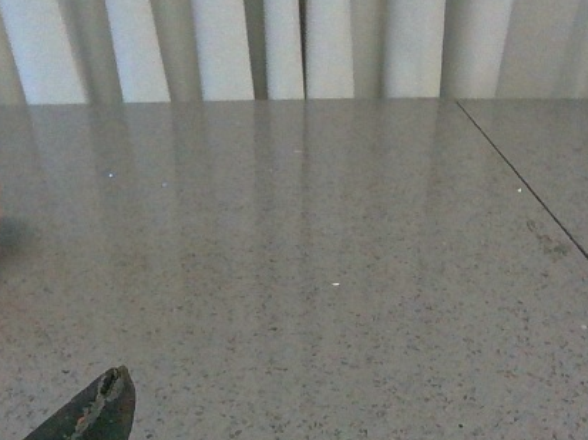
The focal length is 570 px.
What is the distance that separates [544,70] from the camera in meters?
0.752

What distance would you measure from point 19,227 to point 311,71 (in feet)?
1.400

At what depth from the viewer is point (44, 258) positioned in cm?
38.8

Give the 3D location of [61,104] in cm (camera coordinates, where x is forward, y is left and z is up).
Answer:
(74.6, 30.1, 14.9)

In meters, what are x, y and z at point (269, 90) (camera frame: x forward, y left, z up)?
(0.749, 0.031, 0.168)

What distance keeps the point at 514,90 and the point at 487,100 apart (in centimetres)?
7.4

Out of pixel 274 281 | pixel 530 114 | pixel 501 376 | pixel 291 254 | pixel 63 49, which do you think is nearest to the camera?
pixel 501 376

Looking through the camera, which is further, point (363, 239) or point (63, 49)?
point (63, 49)

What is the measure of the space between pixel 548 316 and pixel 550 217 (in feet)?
0.446

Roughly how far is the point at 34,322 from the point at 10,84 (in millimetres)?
541

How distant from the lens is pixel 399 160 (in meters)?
0.543

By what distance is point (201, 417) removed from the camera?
10.15 inches

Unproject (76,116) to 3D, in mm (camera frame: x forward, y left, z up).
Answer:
(686, 260, 124)

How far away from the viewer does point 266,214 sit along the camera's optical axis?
1.458ft

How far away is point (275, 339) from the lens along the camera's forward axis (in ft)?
1.009

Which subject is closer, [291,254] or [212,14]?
[291,254]

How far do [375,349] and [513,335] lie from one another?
3.07 inches

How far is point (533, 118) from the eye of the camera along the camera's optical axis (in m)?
0.654

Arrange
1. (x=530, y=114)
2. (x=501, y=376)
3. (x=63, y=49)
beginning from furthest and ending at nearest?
(x=63, y=49)
(x=530, y=114)
(x=501, y=376)

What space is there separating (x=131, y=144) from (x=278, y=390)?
39.5 centimetres

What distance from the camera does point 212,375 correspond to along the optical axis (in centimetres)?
28.3

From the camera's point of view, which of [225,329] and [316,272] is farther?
[316,272]

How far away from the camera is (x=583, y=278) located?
0.357 metres
